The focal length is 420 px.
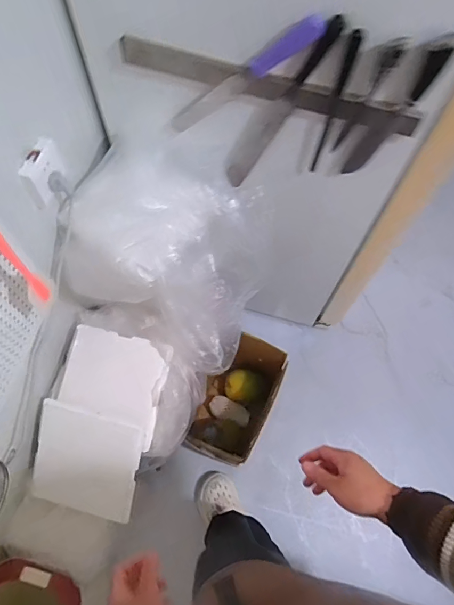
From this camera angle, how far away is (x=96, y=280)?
0.793m

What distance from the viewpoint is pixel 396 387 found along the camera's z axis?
1.422 m

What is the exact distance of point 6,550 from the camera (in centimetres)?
88.3

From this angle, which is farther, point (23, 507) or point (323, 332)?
point (323, 332)

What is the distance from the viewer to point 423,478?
4.447ft

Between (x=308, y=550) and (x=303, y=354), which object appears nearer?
(x=308, y=550)

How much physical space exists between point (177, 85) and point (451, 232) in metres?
1.200

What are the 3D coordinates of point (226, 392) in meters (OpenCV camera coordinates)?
(-0.002, 0.272, 1.271)

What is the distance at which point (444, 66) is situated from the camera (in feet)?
1.849

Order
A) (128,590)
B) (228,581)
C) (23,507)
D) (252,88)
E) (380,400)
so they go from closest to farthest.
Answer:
1. (128,590)
2. (228,581)
3. (252,88)
4. (23,507)
5. (380,400)

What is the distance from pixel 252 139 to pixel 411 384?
1.033m

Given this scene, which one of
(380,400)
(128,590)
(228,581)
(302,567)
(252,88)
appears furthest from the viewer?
(380,400)

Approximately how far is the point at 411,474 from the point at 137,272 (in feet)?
3.749

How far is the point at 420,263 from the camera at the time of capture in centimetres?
148.8

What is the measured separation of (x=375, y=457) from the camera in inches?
54.20

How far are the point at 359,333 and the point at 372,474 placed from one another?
37.88 inches

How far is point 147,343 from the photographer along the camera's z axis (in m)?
0.920

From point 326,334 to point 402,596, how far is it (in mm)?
743

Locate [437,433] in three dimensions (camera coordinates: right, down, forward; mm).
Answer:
(687, 429, 1377)

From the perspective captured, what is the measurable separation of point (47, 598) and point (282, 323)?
0.950m

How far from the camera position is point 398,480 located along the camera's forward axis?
136.0cm

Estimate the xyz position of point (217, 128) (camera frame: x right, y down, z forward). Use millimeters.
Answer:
(-17, -315, 763)

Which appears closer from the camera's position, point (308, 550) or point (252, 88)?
point (252, 88)
